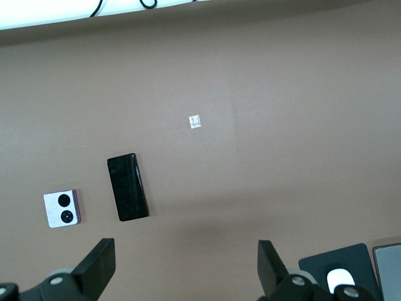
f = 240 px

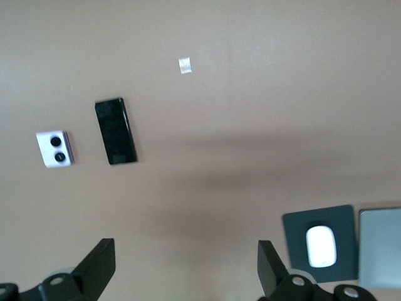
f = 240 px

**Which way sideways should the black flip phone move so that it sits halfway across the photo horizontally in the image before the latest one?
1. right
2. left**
1

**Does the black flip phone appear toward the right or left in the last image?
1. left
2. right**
1

